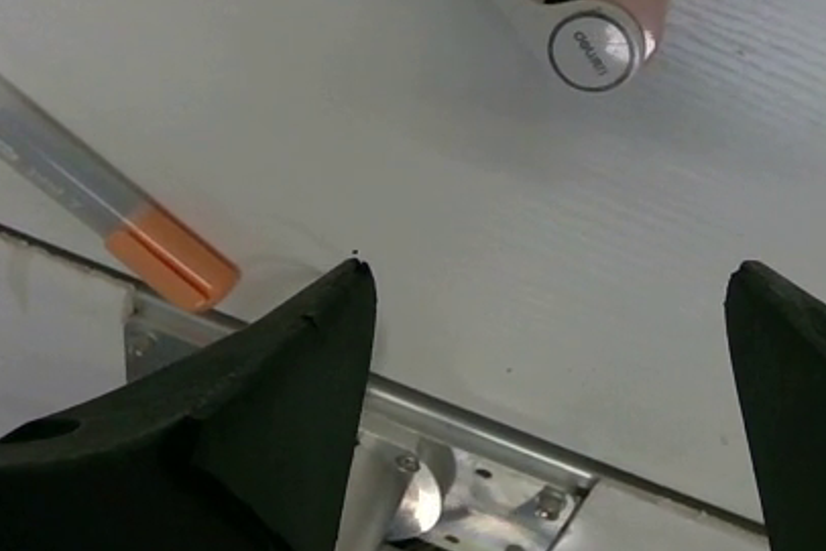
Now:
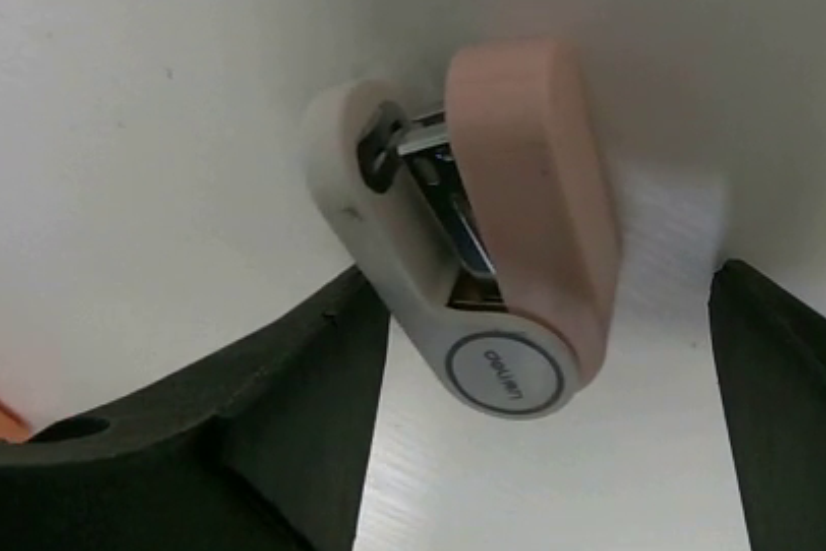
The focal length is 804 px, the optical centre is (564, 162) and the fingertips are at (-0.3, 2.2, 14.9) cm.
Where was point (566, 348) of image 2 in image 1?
[632, 20]
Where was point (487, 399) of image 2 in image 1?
[581, 80]
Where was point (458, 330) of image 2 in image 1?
[554, 18]
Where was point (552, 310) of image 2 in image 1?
out of view
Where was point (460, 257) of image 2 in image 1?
out of view
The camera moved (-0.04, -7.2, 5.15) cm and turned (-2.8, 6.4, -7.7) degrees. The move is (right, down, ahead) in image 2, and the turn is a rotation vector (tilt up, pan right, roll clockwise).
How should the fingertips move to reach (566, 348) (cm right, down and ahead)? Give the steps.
Match in image 1: (632, 20)
Lens distortion: small
Corrected for the turn = (632, 20) rotated by (2.8, -6.4, 7.7) degrees = (564, -16)
Shift in y = -16 - 348 = -364 px
Pixels from centre = -16 - 162 = -178 px
Depth = (focal length * move down - pixels from centre * move ahead) / shift = (804 * (-7.2) - (-178) * 5.15) / (-364) = (-5788.8 - (-916.7)) / (-364) = -4872.1 / (-364) = 13.4 cm
Right of the camera = (x - centre x) * depth / focal length = (566 - 564) * 13.4 / 804 = 0.0 cm
Down from the camera = (y - centre y) * depth / focal length = (348 - 162) * 13.4 / 804 = 3.1 cm
Offset = (right, down, depth) - fingertips = (0.0, 3.1, 13.4) - (-0.3, 2.2, 14.9) = (0.3, 0.9, -1.5) cm
Would closing now pinch that exact spot? yes
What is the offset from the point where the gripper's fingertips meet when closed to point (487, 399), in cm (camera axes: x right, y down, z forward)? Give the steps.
Match in image 1: (581, 80)
Lens distortion: small
Corrected for the turn = (581, 80) rotated by (2.8, -6.4, 7.7) degrees = (505, 37)
Shift in y = 37 - 399 = -362 px
Pixels from centre = 37 - 162 = -125 px
Depth = (focal length * move down - pixels from centre * move ahead) / shift = (804 * (-7.2) - (-125) * 5.15) / (-362) = (-5788.8 - (-643.75)) / (-362) = -5145.05 / (-362) = 14.2 cm
Right of the camera = (x - centre x) * depth / focal length = (487 - 564) * 14.2 / 804 = -1.4 cm
Down from the camera = (y - centre y) * depth / focal length = (399 - 162) * 14.2 / 804 = 4.2 cm
Offset = (right, down, depth) - fingertips = (-1.4, 4.2, 14.2) - (-0.3, 2.2, 14.9) = (-1.1, 2.0, -0.7) cm
Would closing now pinch that exact spot? yes
